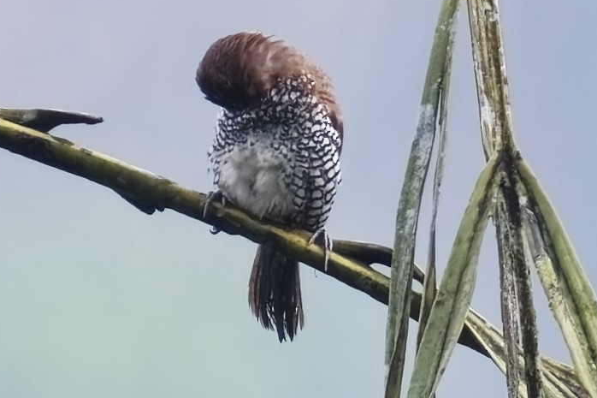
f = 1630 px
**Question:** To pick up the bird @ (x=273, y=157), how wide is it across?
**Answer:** 4.4 cm

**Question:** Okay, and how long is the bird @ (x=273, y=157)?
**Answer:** 10.3 cm

